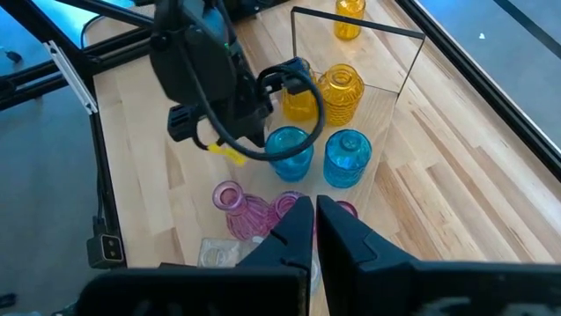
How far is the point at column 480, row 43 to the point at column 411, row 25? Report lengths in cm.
I get 138 cm.
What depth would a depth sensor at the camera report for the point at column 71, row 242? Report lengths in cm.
I'd estimate 139 cm.
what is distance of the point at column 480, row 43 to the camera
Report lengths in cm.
About 164 cm from the camera.
